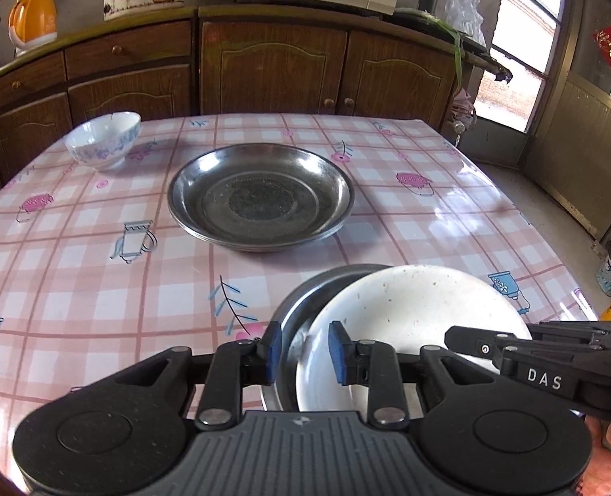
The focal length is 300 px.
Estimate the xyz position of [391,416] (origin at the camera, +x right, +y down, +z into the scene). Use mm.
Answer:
(20, 38, 58)

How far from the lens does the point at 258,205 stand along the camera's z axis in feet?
1.122

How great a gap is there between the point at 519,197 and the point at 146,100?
2022mm

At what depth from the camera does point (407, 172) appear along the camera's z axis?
0.470 m

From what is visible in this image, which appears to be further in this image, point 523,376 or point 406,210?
point 406,210

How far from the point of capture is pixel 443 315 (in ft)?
0.614

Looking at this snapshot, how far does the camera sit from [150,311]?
231mm

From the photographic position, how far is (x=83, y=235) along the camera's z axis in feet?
0.919

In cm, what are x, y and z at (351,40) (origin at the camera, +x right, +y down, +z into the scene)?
(12.3, -55.0, 63.5)

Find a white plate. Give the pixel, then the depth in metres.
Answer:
(408, 307), 0.190 metres

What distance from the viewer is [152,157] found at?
1.357ft

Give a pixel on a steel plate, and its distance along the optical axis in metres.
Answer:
[305,295], 0.208 metres

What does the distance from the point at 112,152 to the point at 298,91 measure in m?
0.536

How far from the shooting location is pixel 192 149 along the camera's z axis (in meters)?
0.439

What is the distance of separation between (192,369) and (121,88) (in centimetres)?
81.9

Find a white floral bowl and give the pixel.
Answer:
(103, 141)

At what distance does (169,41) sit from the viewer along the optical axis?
546 millimetres

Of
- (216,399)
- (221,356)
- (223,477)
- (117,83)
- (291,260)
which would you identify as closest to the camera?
(223,477)

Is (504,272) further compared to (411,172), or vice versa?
(411,172)

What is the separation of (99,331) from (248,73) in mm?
689

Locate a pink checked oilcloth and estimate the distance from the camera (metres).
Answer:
(87, 268), 0.250 metres
